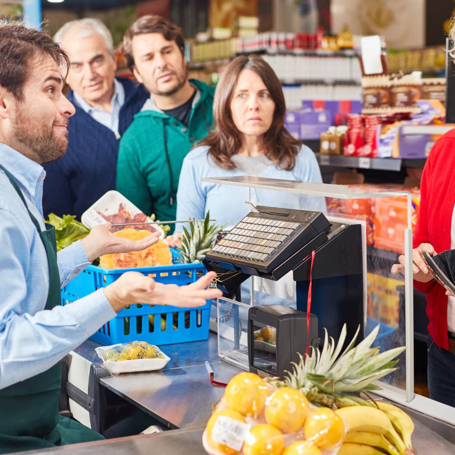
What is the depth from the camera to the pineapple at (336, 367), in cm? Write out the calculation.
Edge pixels: (267, 379), (405, 347)
Real size parallel to the image plane: about 29.6 cm
Size in pixels = sqrt((405 - 267)^2 + (379 - 347)^2) = 142 px
Focal length: about 770 px
Depth = focal length * real size / size in pixels = 770 * 29.6 / 142 = 160.5 cm
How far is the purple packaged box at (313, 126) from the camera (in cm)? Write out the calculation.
Edge pixels: (299, 121), (333, 121)
Real size parallel to the image plane: about 27.2 cm
Size in pixels = 333 - 299 = 34 px
Depth = focal length * real size / size in pixels = 770 * 27.2 / 34 = 616.0 cm
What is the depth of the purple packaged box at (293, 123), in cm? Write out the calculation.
Edge pixels: (293, 110), (295, 139)
Real size parallel to the image plane: about 22.6 cm
Size in pixels = sqrt((295 - 293)^2 + (139 - 110)^2) = 29 px
Depth = focal length * real size / size in pixels = 770 * 22.6 / 29 = 600.1 cm
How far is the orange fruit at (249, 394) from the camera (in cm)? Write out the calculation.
Edge pixels: (225, 387), (264, 406)
Real size parallel to the image plane: about 8.3 cm
Size in pixels = sqrt((264 - 225)^2 + (406 - 387)^2) = 43 px
Depth = focal length * real size / size in pixels = 770 * 8.3 / 43 = 148.6 cm
